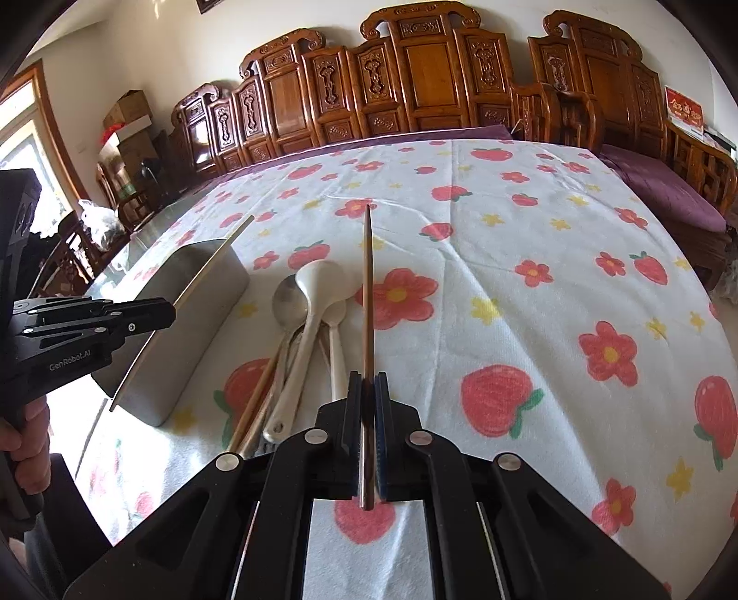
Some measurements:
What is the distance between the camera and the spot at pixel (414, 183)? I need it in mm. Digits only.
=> 382
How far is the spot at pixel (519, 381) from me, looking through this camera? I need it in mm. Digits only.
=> 159
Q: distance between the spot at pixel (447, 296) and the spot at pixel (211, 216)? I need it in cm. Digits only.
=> 54.1
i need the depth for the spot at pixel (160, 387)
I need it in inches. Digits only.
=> 7.6
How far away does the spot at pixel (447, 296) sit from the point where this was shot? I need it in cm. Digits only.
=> 22.2
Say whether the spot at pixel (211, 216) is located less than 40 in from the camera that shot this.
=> Yes
